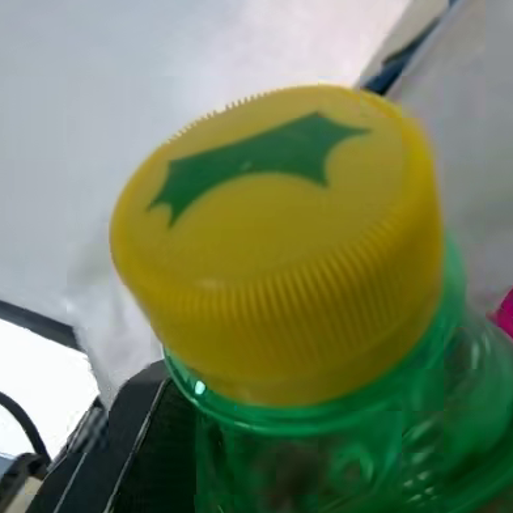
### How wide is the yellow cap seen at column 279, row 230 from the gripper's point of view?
Approx. 1.4 inches.

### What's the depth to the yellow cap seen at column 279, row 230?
Approx. 2.2 inches.

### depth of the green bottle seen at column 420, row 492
Approx. 2.6 inches.

